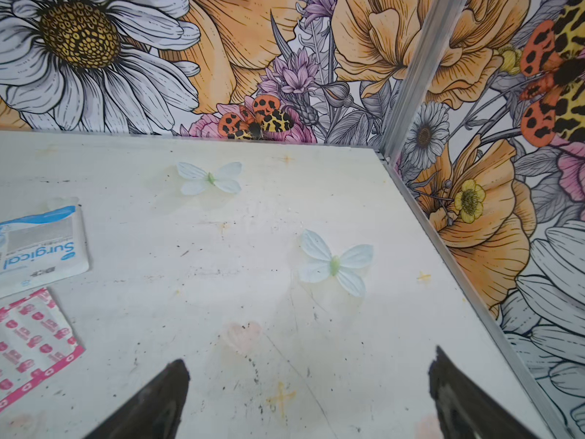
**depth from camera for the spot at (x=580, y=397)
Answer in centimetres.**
roughly 24.0 centimetres

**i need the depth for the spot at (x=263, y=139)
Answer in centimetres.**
roughly 54.5 centimetres

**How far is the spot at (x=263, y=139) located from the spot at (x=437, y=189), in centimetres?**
roughly 36.7 centimetres

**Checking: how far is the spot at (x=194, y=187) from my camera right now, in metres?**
roughly 0.388 metres

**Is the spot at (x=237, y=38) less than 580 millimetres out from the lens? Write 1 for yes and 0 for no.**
1

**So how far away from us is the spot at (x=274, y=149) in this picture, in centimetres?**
roughly 48.6 centimetres

